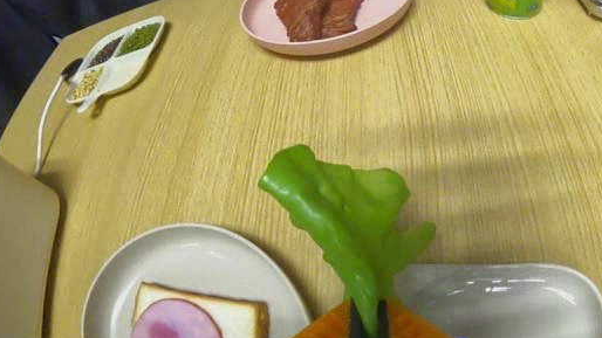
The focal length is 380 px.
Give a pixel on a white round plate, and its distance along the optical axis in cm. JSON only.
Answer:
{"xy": [127, 277], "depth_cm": 28.9}

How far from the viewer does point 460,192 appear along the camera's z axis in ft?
0.831

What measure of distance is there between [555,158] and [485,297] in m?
0.132

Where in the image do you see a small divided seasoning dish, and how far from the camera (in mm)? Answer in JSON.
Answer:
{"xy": [117, 57], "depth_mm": 497}

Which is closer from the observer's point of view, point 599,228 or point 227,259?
point 599,228

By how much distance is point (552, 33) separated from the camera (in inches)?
11.75

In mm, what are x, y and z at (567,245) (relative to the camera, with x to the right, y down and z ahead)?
(172, 61, 204)

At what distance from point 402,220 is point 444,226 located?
30mm

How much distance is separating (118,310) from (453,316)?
0.261 metres

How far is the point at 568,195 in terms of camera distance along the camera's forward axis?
0.220 metres

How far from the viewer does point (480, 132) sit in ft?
0.892

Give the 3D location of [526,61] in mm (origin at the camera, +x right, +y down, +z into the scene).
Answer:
(201, -113, 292)

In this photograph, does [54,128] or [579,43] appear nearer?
[579,43]

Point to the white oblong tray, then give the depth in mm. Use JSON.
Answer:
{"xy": [525, 312], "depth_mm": 185}

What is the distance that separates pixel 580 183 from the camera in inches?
8.70

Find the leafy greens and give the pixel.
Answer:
(347, 213)

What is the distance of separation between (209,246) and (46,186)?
23.3 cm

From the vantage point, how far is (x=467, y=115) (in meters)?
0.284

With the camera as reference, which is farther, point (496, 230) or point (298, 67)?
point (298, 67)

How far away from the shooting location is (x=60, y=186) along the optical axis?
16.07 inches

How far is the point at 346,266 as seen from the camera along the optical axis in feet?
0.459

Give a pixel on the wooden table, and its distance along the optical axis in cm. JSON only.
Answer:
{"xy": [548, 149], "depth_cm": 24.4}
